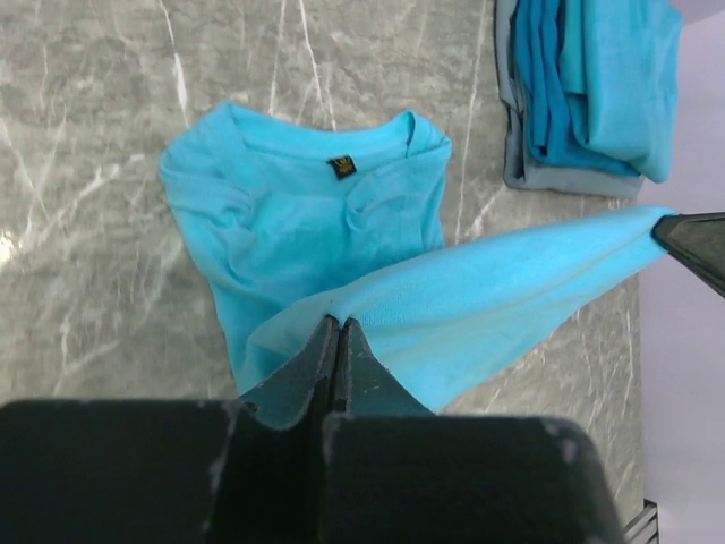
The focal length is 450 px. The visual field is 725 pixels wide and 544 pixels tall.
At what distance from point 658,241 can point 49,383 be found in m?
0.335

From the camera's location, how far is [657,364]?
2.152 feet

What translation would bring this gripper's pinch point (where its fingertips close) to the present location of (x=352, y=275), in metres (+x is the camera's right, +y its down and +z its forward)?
(0.000, -0.017, 0.172)

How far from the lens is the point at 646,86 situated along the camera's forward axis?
0.440 meters

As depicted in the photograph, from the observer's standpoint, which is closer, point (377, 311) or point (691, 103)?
point (377, 311)

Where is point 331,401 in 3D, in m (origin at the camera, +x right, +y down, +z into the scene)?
(-0.006, 0.024, 0.083)

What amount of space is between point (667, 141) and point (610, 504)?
58.6 cm

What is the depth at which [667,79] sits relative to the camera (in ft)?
1.595

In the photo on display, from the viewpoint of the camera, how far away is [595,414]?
0.575 metres

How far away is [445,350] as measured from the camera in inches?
7.88

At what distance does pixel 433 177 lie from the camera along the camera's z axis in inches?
14.62

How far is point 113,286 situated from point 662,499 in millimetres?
821

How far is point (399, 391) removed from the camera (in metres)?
0.087

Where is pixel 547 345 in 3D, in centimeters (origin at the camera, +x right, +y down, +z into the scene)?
(21.4, 8.0, 50.5)

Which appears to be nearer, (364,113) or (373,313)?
(373,313)

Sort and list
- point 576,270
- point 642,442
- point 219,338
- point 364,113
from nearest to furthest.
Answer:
point 576,270, point 219,338, point 364,113, point 642,442

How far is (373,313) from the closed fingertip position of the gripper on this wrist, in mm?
14

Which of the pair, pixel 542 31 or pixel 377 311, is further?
pixel 542 31

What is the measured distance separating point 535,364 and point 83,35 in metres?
0.484

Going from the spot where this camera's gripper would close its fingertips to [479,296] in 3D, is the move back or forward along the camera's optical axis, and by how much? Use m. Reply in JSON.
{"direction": "forward", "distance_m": 0.030}

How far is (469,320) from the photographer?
0.185 m

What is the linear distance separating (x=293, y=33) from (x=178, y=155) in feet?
0.423

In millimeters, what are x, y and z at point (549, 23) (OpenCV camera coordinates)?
(174, -231, 403)

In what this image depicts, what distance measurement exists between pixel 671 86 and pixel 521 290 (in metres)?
0.466

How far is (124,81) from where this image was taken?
0.812ft

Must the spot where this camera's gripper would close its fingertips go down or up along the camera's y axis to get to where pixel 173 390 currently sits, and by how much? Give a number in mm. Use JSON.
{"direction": "down", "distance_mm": 52}

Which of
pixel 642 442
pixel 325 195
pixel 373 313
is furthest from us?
pixel 642 442
